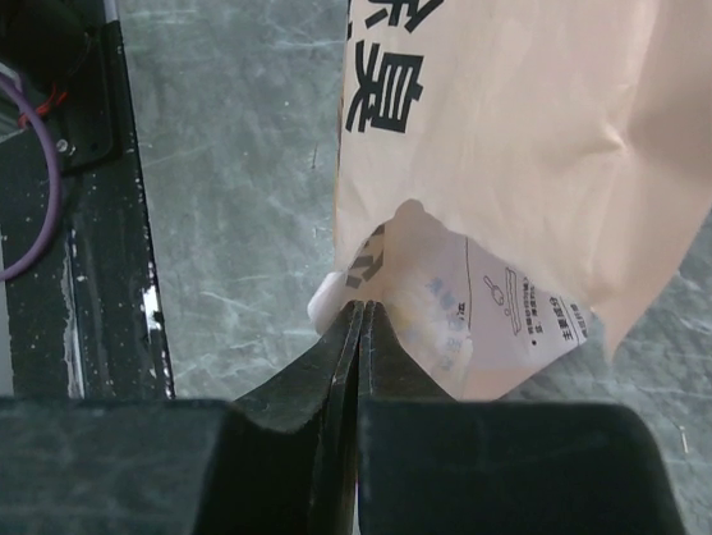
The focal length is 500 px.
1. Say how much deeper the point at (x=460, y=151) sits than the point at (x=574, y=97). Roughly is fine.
Approximately 2 centimetres.
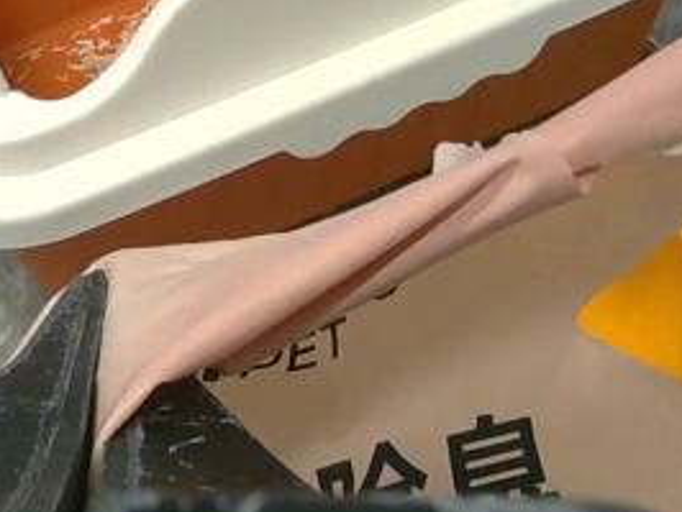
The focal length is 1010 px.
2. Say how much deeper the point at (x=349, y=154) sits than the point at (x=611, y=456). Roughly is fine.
Approximately 24 centimetres.
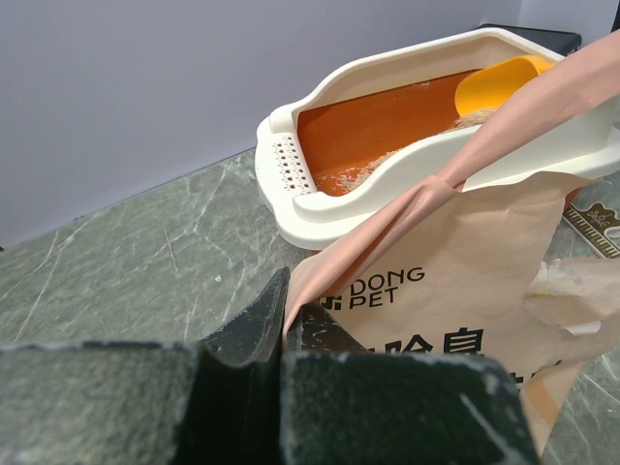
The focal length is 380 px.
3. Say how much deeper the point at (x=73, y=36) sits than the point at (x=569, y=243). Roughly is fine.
Approximately 8 centimetres.
